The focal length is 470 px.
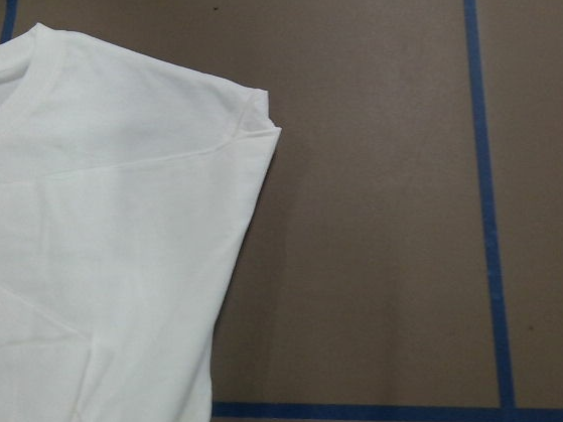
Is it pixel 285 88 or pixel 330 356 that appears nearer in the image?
pixel 330 356

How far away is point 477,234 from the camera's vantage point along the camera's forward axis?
337mm

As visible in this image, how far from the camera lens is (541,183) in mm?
343

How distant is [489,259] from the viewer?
0.33 metres

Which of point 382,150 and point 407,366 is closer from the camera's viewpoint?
point 407,366

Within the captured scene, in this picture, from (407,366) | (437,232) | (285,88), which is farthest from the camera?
(285,88)

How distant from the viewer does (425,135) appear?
36.0cm

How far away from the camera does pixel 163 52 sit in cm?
39.6

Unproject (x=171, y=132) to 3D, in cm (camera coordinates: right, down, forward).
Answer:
(-8.8, -6.3, 37.6)

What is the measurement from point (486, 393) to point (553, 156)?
0.18 m

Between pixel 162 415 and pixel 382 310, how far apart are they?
0.17 metres

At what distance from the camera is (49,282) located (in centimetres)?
34.9

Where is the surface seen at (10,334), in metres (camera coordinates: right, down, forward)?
(-0.197, 0.090, 0.339)

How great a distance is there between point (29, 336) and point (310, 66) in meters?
0.30

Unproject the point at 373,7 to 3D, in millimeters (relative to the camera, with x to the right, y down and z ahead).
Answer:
(77, -172, 393)

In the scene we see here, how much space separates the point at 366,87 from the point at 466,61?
8.4 centimetres

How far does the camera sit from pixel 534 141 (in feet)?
1.16

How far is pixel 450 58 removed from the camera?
1.231 ft

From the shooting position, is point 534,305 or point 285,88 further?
point 285,88

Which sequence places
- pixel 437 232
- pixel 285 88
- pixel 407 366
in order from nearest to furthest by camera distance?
1. pixel 407 366
2. pixel 437 232
3. pixel 285 88

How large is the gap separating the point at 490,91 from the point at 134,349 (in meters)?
0.33

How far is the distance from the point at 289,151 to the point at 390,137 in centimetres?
7.9

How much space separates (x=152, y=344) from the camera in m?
0.33
